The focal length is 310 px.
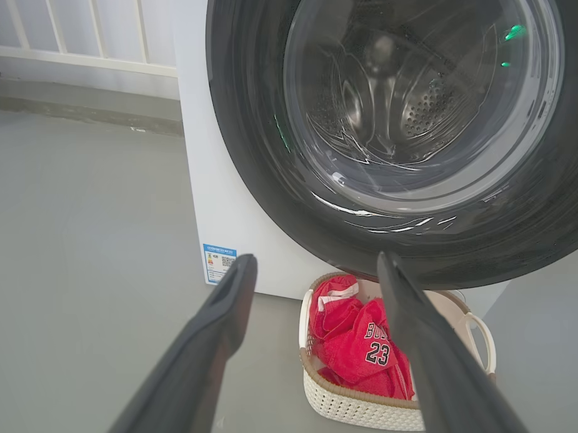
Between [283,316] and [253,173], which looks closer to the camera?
[253,173]

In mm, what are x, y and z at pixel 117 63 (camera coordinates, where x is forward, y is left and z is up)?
(1430, 755, 682)

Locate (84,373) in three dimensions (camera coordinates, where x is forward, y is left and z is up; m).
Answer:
(0.555, 0.369, -0.285)

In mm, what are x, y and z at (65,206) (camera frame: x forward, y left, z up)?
(970, 675, 28)

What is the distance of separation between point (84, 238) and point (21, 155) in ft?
2.186

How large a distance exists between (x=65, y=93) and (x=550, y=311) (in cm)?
210.5

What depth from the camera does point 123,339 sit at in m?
0.615

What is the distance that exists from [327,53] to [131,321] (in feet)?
2.065

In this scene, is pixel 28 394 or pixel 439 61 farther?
pixel 28 394

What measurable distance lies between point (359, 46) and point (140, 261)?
699mm

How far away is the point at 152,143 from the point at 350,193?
1167 millimetres

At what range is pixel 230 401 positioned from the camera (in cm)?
52.0

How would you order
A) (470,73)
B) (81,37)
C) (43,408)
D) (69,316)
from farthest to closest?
(81,37) → (69,316) → (43,408) → (470,73)

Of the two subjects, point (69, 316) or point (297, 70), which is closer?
point (297, 70)

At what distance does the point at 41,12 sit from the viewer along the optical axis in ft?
4.457

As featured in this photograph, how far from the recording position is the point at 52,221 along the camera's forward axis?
0.908 meters

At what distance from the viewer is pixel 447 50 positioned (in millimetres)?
387

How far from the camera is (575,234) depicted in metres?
0.292

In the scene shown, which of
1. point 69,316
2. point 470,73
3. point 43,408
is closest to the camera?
point 470,73

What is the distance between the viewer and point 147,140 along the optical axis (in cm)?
140.5

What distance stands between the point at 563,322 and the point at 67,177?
158.6 cm

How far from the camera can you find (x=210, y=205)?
1.895 feet

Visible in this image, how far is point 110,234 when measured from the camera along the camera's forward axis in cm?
87.4
